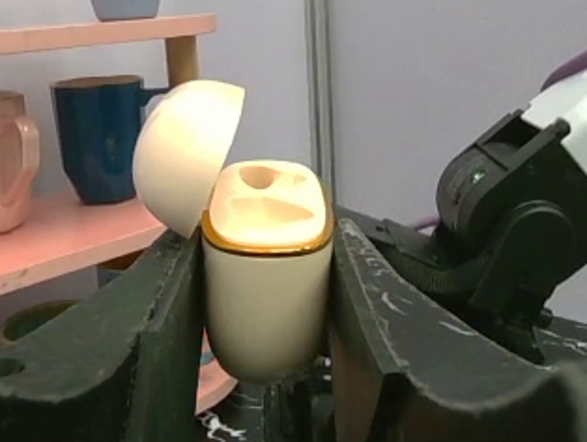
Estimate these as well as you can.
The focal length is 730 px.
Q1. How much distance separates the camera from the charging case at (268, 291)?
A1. around 4.6 in

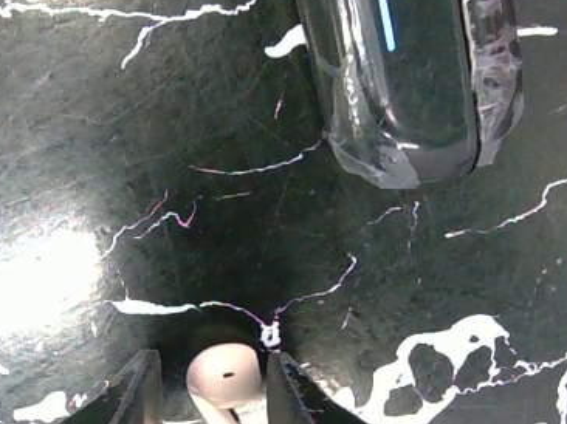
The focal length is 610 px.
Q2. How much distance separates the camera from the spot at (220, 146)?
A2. around 5.5 in

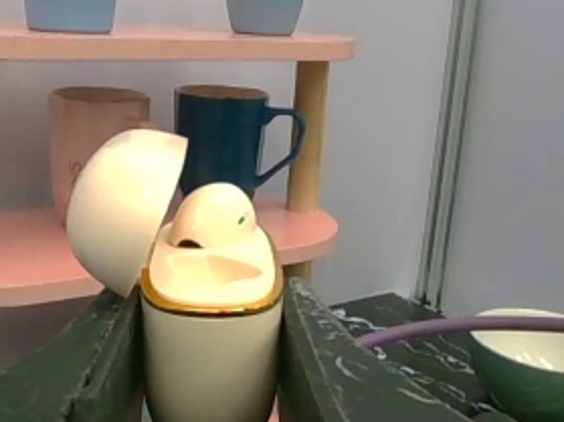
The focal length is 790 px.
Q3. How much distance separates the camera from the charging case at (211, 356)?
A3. around 4.5 in

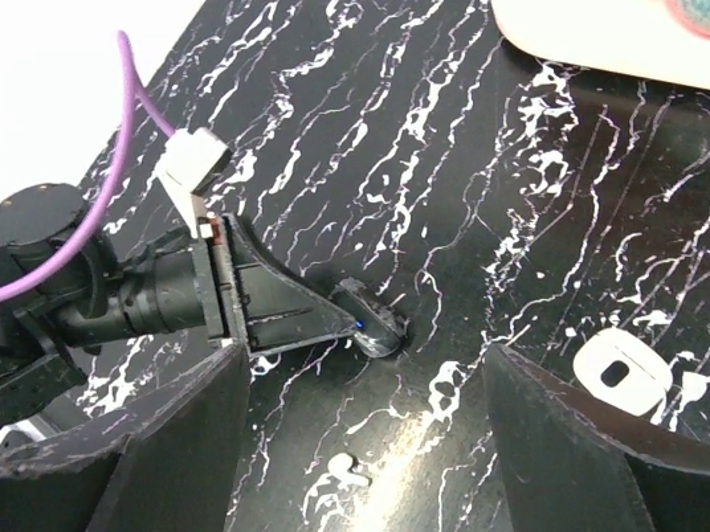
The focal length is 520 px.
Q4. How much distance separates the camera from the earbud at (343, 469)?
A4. around 14.8 in

